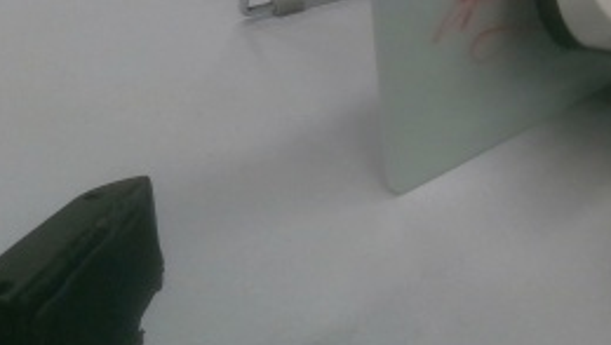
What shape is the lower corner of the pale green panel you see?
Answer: Slightly rounded
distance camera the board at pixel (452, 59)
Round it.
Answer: 19 centimetres.
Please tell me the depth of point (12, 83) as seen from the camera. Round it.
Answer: 23 centimetres.
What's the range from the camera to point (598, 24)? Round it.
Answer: 17 centimetres.
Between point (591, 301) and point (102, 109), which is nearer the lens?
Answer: Point (591, 301).
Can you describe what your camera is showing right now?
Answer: A pale, translucent greenish panel with red marks stands on a whitish surface, with a dark gripper finger at the lower left, a bit of a metal object at the top, and part of a white and black object at the upper right.
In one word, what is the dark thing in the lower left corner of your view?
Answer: Gripper
